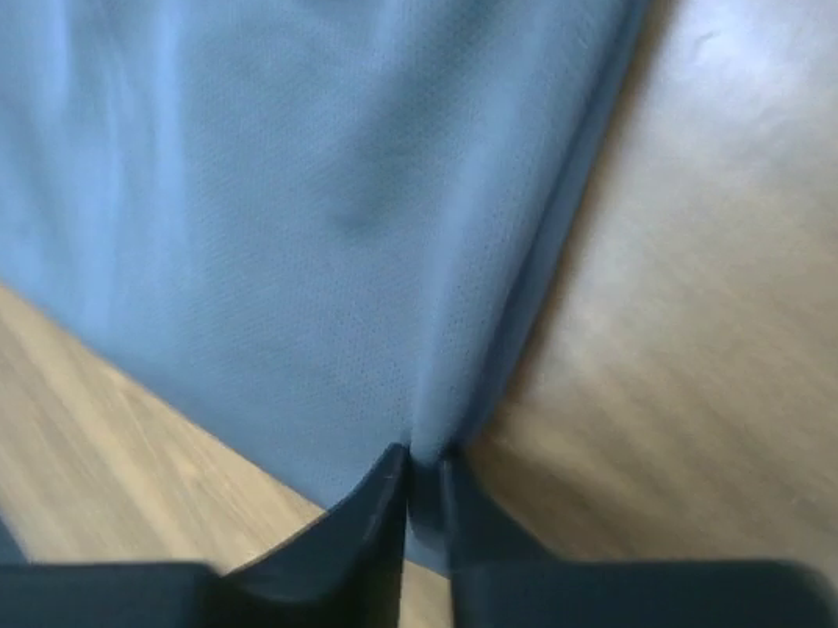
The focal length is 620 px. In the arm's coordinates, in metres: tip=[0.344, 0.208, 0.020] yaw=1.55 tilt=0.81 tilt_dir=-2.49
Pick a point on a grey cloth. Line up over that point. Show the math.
Grey cloth: pixel (296, 208)
Where the gripper would land: (423, 457)
Offset right in the image ≈ -0.042 m
Offset up in the image ≈ 0.058 m
Image right, in the arm's axes = (cos(yaw), sin(yaw)) = (cos(1.55), sin(1.55)) = (0.021, 1.000)
Image up, in the arm's axes = (-sin(yaw), cos(yaw)) = (-1.000, 0.021)
Move = offset right × image right + offset up × image up = -0.042 × (0.021, 1.000) + 0.058 × (-1.000, 0.021) = (-0.059, -0.041) m
Target = tip + move = (0.344, 0.208) + (-0.059, -0.041) = (0.285, 0.167) m
Distance to move = √((-0.059)² + (-0.041)²) = 0.072 m
Lined up already (within 0.02 m)? 0.072 ≥ 0.02, so no
